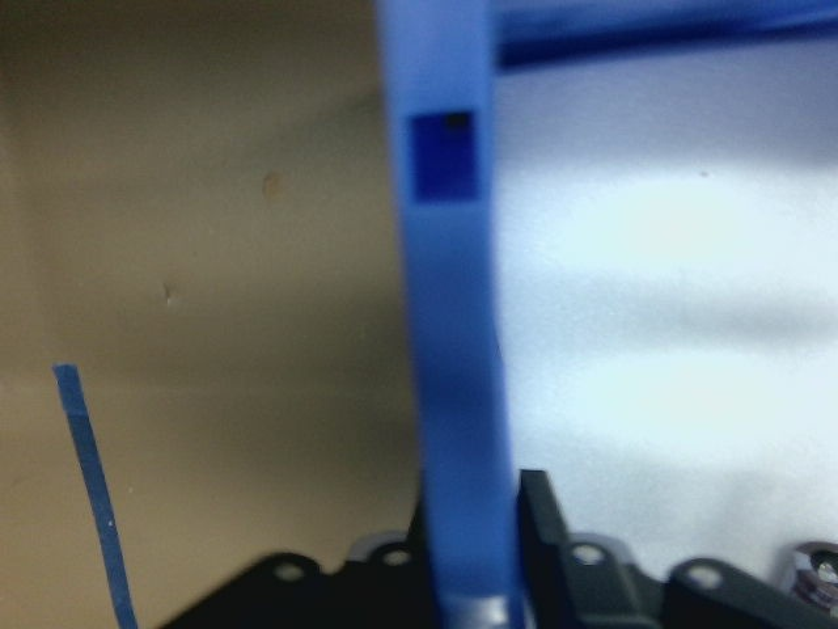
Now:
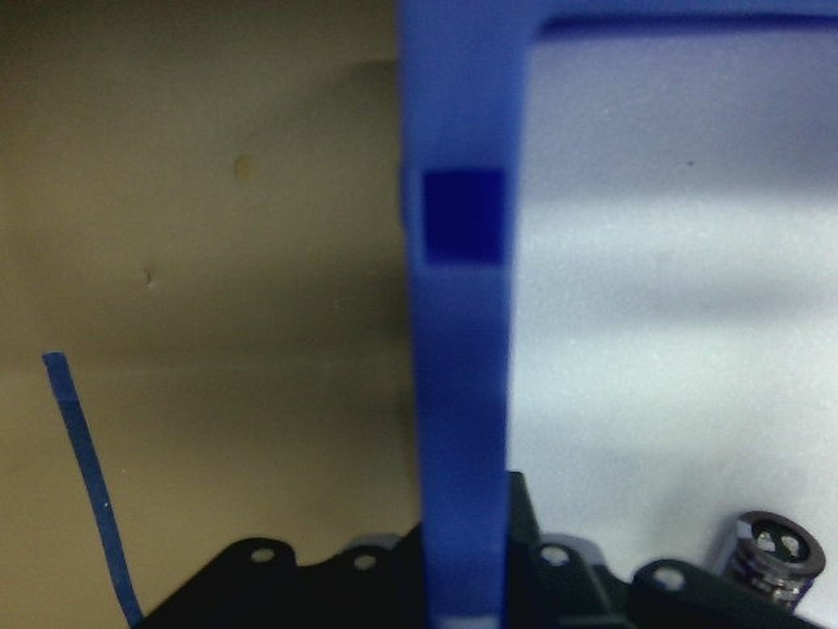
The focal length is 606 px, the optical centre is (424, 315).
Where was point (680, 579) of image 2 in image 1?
on the gripper
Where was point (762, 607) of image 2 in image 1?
on the gripper
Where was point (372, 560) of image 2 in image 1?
on the gripper
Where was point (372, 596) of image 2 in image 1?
on the gripper
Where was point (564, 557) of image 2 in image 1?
on the gripper
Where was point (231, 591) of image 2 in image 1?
on the gripper
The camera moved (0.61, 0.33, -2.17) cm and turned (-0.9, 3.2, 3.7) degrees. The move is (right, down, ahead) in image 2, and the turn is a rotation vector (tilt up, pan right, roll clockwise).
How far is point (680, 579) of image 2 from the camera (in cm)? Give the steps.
In image 1: it moves with the camera, so can't triangulate
Depth ≈ 10.4 cm
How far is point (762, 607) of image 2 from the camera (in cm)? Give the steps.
In image 1: it moves with the camera, so can't triangulate
Depth ≈ 9.8 cm
